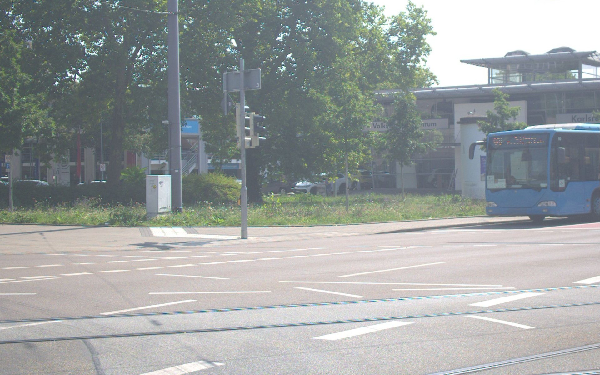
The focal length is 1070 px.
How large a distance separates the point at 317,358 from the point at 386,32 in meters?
44.3

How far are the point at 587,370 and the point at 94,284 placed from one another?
310 inches

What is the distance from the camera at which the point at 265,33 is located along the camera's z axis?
177 ft

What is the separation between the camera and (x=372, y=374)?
8112mm

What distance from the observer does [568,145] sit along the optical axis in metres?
31.7

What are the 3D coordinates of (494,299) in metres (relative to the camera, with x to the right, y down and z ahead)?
(2.24, 1.31, 12.18)

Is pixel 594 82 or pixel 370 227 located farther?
pixel 594 82

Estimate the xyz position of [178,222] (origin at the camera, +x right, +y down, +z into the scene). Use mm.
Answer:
(-3394, 1096, 30450)

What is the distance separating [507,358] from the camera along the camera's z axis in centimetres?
868

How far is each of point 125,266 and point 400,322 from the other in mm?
7664

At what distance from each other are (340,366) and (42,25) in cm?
3780

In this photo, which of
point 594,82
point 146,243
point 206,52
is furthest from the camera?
point 594,82

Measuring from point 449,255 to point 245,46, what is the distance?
3265 centimetres

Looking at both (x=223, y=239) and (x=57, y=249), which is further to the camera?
(x=223, y=239)

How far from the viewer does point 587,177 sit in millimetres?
31870

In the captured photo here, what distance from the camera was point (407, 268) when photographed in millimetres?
16430

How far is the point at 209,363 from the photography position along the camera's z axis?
8.51m

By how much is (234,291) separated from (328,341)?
4.18m

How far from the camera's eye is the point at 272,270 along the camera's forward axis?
16.3 m

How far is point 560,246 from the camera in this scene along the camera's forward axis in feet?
70.0

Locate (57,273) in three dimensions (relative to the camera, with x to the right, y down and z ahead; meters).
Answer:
(-3.60, 1.34, 16.03)

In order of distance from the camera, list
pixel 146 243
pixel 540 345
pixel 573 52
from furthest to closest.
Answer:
pixel 573 52 > pixel 146 243 > pixel 540 345
